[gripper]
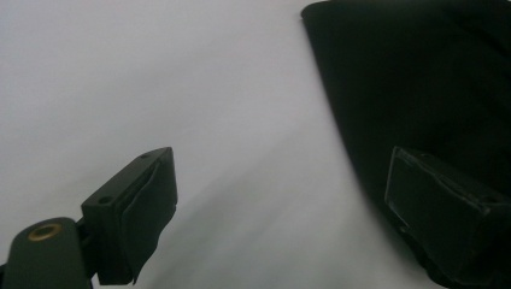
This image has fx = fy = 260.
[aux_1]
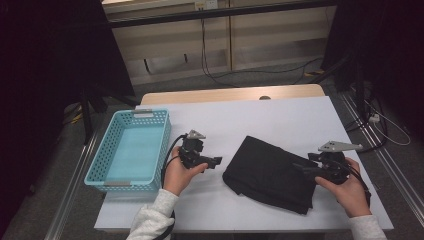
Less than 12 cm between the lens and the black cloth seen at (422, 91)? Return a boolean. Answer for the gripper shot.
False
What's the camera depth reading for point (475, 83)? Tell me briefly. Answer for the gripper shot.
Point (475, 83) sits about 19.3 cm away.
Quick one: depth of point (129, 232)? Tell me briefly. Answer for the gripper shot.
It's 6.6 cm away.
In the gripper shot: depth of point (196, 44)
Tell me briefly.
The depth is 17.9 cm.
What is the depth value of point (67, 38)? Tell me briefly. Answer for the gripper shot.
Close to 16.4 cm.
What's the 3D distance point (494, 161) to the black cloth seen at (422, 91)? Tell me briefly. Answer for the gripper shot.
I'd say 6.2 cm.
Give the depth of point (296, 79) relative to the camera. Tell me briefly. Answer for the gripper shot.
Estimated at 18.0 cm.
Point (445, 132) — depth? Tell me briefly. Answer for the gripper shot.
Looks like 17.1 cm.
